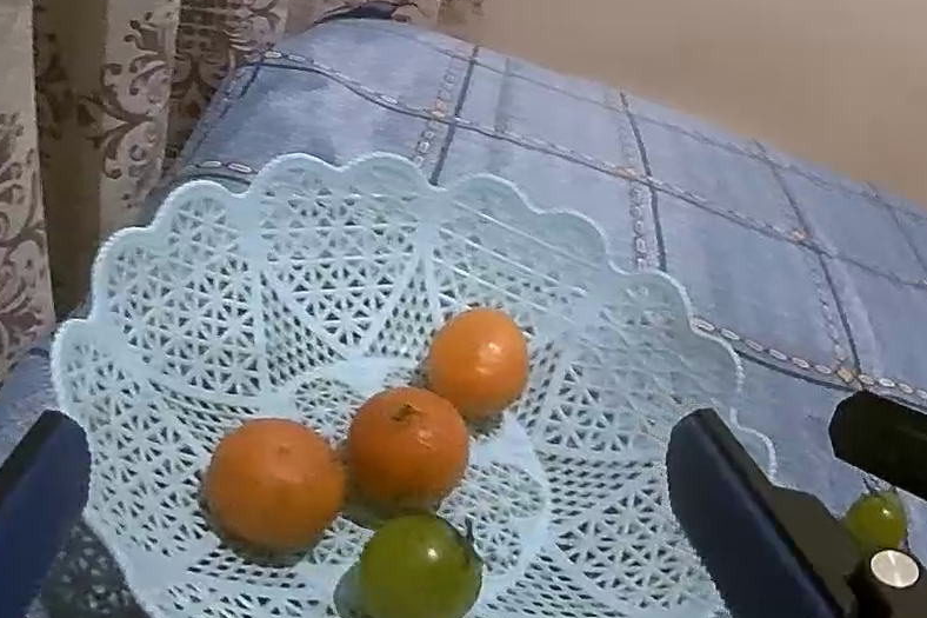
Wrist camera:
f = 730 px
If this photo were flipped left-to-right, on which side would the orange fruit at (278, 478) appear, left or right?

right

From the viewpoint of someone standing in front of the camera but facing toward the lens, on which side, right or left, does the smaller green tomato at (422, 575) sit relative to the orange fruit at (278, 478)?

left

